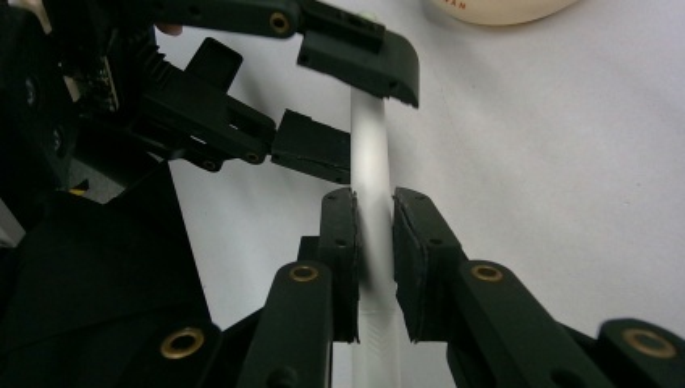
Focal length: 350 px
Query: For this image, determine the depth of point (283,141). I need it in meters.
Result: Approximately 0.140 m.
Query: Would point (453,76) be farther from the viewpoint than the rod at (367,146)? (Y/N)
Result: Y
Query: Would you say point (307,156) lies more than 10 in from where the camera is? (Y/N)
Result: N
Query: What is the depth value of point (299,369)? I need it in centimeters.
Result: Roughly 4.6 cm from the viewpoint.
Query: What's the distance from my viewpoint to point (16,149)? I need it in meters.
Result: Estimated at 0.100 m.
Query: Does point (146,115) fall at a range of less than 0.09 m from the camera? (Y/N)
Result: N
